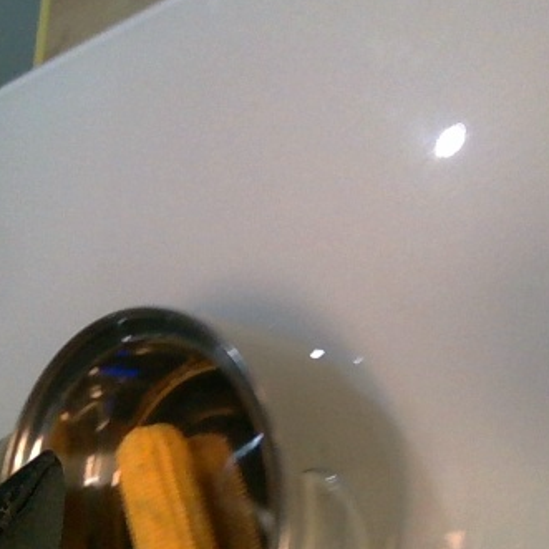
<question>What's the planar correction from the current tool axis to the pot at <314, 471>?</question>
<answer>The alignment correction needed for the pot at <314, 471> in the gripper's frame is 10 mm to the right and 181 mm down.</answer>
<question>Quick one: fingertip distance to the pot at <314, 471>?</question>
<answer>The pot at <314, 471> sits 271 mm from the gripper's fingertips.</answer>
